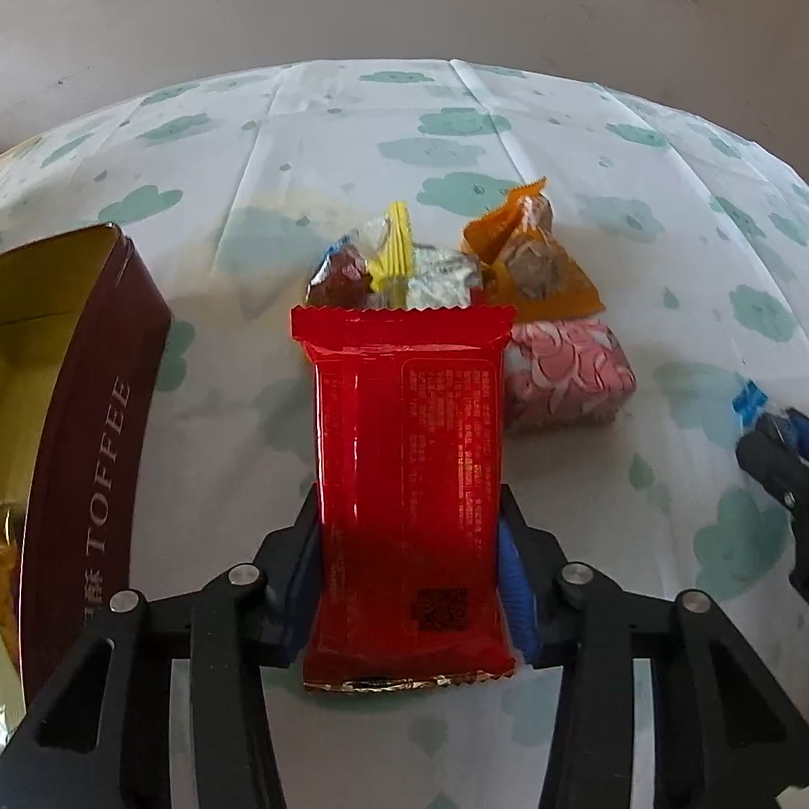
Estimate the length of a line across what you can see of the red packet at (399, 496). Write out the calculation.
Real size ~ 4.4 cm
Edges: (317, 496), (498, 496)
Apparent size = 498 - 317 = 181 px
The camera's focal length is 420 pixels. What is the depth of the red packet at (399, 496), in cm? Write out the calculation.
Depth = focal length * real size / apparent size = 420 * 4.4 / 181 = 10.2 cm
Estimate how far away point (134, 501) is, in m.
0.120
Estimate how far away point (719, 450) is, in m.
0.143
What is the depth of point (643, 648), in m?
0.063
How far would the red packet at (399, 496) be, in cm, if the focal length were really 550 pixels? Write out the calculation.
Depth = focal length * real size / apparent size = 550 * 4.4 / 181 = 13.4 cm
